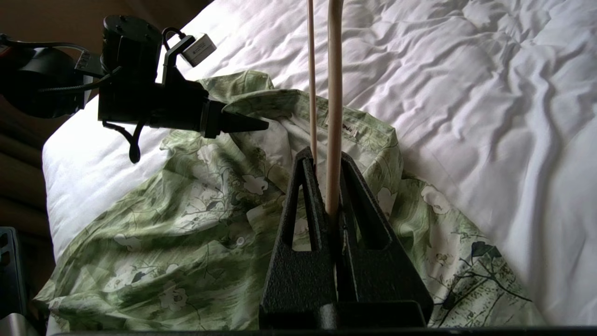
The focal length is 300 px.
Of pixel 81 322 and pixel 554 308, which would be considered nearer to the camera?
pixel 554 308

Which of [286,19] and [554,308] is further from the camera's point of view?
[286,19]

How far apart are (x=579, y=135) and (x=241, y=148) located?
42.5 cm

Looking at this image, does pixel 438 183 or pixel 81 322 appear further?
pixel 81 322

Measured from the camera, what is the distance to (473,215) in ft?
1.07

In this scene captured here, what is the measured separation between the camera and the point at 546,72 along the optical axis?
0.38m

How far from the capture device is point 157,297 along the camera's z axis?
39.4 cm

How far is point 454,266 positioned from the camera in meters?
0.29

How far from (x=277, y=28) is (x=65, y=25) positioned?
43.12 inches

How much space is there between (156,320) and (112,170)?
32.6cm

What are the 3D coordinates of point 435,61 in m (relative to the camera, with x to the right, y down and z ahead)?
(0.208, -0.163, 0.454)

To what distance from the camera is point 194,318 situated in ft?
1.25

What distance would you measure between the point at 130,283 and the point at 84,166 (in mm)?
324

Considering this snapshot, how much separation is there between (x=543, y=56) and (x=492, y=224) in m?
0.26

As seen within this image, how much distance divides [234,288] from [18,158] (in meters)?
1.33

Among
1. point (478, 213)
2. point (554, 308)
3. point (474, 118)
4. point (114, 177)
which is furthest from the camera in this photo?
point (114, 177)

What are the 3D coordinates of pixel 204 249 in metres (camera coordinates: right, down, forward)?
(-0.126, 0.109, 0.400)

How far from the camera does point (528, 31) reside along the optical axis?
1.411ft

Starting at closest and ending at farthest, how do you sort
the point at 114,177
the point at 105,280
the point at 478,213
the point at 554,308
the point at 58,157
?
the point at 554,308, the point at 478,213, the point at 105,280, the point at 114,177, the point at 58,157

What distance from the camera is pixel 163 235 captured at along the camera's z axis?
0.44 meters

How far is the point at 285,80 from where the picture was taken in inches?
21.48

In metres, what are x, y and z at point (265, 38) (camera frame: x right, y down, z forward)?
(-0.072, -0.278, 0.639)

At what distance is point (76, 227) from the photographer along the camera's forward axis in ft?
1.77
